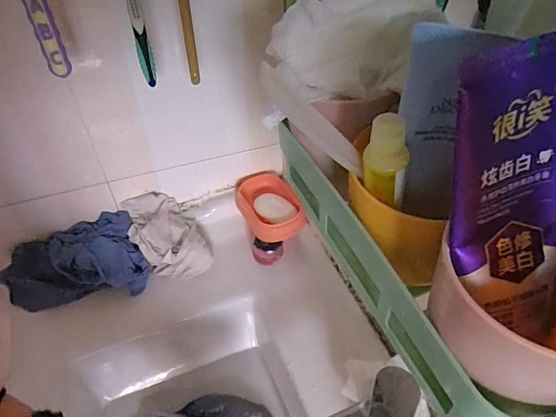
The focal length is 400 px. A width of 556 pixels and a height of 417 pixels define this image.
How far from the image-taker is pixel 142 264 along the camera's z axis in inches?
24.11

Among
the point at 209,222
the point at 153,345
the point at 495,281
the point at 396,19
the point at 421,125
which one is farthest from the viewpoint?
the point at 209,222

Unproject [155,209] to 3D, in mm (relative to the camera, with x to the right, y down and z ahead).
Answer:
(-200, 1, 650)

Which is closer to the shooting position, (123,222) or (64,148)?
(64,148)

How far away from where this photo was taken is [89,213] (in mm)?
629

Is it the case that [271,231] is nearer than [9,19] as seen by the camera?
No

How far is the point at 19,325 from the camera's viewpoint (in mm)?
677

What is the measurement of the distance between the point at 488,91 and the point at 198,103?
0.514 m

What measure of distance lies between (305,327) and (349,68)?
427mm

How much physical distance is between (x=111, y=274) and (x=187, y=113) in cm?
26.7

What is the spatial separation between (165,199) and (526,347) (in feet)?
1.948

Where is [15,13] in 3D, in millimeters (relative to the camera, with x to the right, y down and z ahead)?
(-284, -211, 427)

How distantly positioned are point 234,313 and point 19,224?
35.2 centimetres

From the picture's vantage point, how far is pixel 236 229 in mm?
695

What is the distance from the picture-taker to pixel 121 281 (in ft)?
1.966

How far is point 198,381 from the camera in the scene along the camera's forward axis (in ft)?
1.999

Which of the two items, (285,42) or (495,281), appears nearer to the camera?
(495,281)

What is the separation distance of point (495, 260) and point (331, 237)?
144 mm

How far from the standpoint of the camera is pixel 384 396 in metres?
0.361

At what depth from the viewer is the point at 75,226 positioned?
0.631 metres

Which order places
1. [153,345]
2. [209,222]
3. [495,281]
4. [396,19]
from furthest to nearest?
[209,222] > [153,345] > [396,19] > [495,281]

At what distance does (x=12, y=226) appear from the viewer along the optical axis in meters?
0.592

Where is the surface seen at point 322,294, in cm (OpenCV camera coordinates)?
(6.5, 12.7, 59.7)
